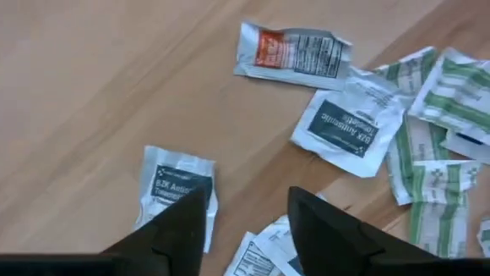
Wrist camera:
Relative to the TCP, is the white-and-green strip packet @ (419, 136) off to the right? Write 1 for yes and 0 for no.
1

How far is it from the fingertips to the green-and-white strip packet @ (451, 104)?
13.8 cm

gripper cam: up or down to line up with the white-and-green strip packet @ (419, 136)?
up

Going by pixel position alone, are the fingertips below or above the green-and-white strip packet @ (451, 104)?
below

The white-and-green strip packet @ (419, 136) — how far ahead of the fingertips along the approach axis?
5.8 cm

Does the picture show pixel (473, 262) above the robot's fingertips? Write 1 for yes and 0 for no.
0

